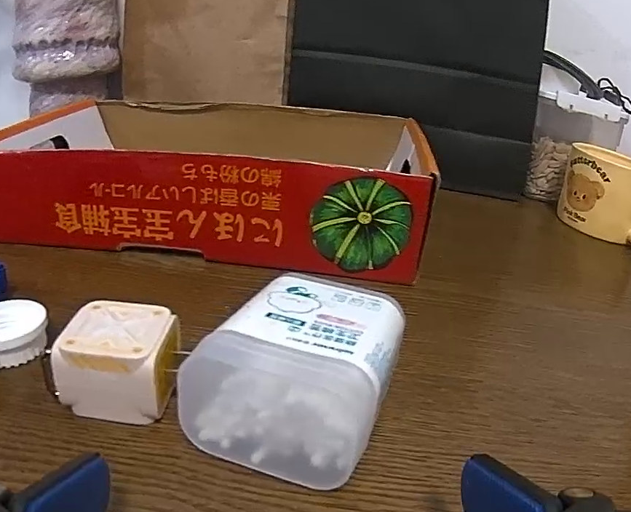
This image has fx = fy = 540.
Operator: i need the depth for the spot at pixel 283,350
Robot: The estimated depth of the spot at pixel 283,350 from the camera is 17.7 centimeters.
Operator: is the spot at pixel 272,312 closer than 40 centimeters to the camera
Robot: Yep
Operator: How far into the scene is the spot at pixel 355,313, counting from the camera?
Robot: The estimated depth of the spot at pixel 355,313 from the camera is 20.8 centimeters.
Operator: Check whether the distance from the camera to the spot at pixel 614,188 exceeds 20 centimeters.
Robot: Yep
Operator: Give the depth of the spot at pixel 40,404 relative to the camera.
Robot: The spot at pixel 40,404 sits 20.0 centimeters from the camera.
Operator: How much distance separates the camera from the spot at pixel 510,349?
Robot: The spot at pixel 510,349 sits 27.6 centimeters from the camera.
